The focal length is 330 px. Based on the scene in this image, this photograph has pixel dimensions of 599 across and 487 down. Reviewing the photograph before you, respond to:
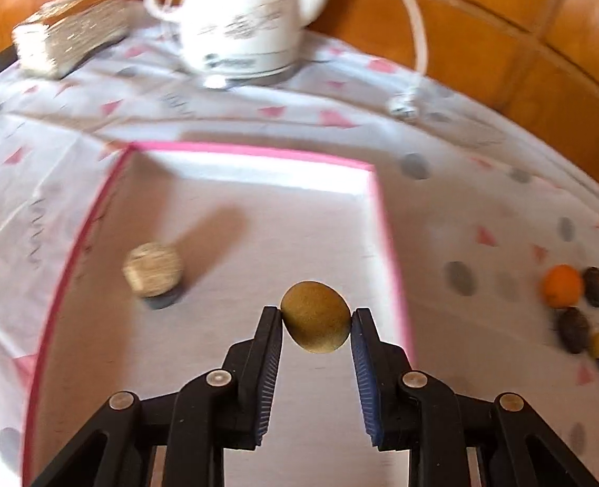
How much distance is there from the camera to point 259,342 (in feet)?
0.298

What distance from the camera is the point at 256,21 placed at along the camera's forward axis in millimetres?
268

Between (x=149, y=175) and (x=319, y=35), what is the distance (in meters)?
0.320

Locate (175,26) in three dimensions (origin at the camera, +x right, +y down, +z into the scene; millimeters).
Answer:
(-181, -304, 359)

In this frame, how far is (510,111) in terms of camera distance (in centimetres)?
36.1

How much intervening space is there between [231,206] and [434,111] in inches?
11.86

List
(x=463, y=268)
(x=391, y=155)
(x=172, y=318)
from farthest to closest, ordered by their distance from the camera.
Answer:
1. (x=391, y=155)
2. (x=463, y=268)
3. (x=172, y=318)

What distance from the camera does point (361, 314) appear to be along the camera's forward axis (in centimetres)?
11.1

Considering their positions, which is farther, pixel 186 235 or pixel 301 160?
pixel 301 160

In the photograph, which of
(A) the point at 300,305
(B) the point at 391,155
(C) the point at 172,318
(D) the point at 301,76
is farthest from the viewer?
(D) the point at 301,76

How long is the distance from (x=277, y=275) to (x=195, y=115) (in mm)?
182

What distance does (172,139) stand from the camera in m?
0.247

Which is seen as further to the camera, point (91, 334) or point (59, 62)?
point (59, 62)

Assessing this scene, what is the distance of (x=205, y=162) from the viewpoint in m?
0.225

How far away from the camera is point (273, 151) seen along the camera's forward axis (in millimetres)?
227

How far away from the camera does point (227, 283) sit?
188 millimetres

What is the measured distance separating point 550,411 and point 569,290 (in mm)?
103

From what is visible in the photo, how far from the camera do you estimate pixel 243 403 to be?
0.069 metres

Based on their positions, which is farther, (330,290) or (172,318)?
(172,318)

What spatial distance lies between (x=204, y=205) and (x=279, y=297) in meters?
0.085

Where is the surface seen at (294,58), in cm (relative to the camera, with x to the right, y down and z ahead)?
(-0.8, -22.3, 34.7)

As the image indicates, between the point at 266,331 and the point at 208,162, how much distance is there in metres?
0.163

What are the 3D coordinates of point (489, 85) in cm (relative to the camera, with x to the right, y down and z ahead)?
(25.8, -21.6, 35.0)
